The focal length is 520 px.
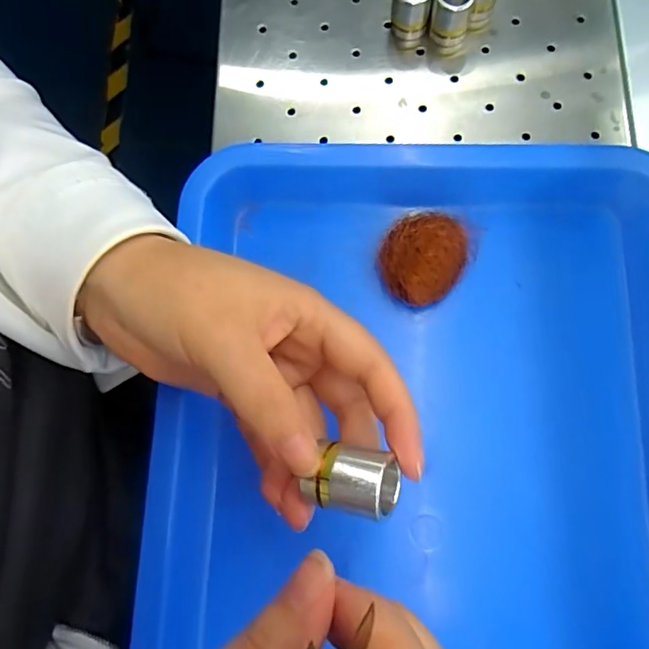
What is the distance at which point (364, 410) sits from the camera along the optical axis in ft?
0.701

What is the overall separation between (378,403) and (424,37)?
0.786 ft

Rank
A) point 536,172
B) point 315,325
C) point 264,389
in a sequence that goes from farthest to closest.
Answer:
1. point 536,172
2. point 315,325
3. point 264,389

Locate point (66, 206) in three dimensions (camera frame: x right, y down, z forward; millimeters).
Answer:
(-101, -46, 203)

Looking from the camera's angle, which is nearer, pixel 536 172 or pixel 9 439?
pixel 9 439

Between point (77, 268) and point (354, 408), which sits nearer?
point (77, 268)

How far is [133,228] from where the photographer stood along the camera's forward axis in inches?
7.79

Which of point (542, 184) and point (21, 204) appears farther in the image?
point (542, 184)

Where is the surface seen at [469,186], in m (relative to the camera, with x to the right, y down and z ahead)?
(0.077, -0.073, 0.269)

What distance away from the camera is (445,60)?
0.316 meters

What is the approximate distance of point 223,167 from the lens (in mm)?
268

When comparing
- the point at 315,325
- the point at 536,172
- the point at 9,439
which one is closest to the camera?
the point at 315,325

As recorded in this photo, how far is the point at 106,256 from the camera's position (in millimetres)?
195

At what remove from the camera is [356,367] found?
0.196 metres

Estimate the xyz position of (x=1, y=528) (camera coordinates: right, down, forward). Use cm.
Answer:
(-14.0, 8.8, 23.3)

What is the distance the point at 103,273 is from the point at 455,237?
16.6cm

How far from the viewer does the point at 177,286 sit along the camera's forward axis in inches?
7.27

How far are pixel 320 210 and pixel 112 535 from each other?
0.221 metres

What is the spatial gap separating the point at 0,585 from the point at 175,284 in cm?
16.1

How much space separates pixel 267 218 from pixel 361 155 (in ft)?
0.206

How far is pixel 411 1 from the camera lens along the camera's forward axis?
0.279 m

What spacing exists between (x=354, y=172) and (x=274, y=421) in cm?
15.1

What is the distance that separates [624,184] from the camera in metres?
0.253
